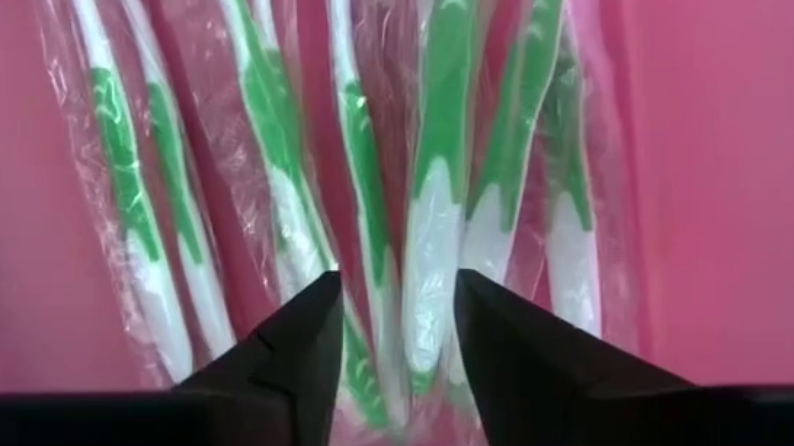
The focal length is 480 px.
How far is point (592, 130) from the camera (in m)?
0.12
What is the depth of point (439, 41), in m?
0.12
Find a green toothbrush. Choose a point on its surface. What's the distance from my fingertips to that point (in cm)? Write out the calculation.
Where the fingertips would meet: at (410, 294), depth ≈ 10.9 cm
Green toothbrush: at (448, 50), depth ≈ 11.5 cm
Ahead = object depth - fingertip depth = 11.5 - 10.9 = 0.6 cm
Right of the fingertips ≈ 1.0 cm
Down from the fingertips ≈ -5.9 cm
Total distance = √(ahead² + right² + down²) = √(0.6² + 1.0² + (-5.9)²) = 6.0 cm
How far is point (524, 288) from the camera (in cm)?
13.5
